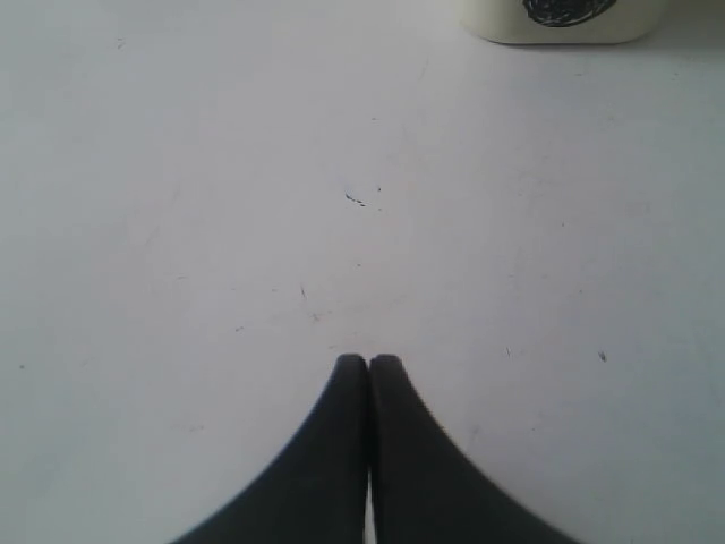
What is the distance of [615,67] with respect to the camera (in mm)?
435

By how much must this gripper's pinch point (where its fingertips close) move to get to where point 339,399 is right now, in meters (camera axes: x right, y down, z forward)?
(-0.005, -0.006, -0.025)

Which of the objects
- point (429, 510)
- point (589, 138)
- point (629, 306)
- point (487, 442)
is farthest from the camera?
point (589, 138)

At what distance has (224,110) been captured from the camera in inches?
16.16

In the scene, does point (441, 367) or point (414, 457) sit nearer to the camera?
point (414, 457)

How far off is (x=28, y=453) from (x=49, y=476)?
0.048 ft

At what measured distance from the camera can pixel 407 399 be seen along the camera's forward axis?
3.74 inches

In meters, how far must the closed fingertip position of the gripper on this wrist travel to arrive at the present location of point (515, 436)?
0.138

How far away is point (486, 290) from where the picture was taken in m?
0.290

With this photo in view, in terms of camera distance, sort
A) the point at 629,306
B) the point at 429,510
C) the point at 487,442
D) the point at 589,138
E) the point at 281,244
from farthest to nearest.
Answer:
the point at 589,138 → the point at 281,244 → the point at 629,306 → the point at 487,442 → the point at 429,510

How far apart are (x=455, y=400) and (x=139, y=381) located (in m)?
0.142

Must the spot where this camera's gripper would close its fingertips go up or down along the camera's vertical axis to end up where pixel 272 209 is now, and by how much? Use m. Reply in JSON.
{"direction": "up", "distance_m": 0.055}

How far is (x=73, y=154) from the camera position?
1.241 ft

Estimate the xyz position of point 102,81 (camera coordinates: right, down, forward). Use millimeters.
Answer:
(-200, -129, 437)

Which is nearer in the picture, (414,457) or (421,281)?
(414,457)

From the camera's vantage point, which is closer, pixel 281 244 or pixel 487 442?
pixel 487 442

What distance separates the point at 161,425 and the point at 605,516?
182 mm

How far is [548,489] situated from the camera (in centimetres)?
22.2

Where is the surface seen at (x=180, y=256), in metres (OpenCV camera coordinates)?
(-0.100, 0.005, 0.311)

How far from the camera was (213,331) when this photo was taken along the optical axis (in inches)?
10.77

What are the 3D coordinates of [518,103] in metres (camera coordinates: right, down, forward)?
(0.115, -0.105, 0.409)

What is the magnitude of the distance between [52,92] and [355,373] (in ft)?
1.390

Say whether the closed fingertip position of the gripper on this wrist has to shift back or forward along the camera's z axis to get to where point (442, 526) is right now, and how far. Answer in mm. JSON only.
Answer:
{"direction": "back", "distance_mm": 58}

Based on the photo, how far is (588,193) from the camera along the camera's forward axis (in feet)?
1.129

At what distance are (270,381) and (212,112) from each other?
23.2 centimetres

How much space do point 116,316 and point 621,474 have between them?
242mm

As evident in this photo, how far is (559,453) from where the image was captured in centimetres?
23.0
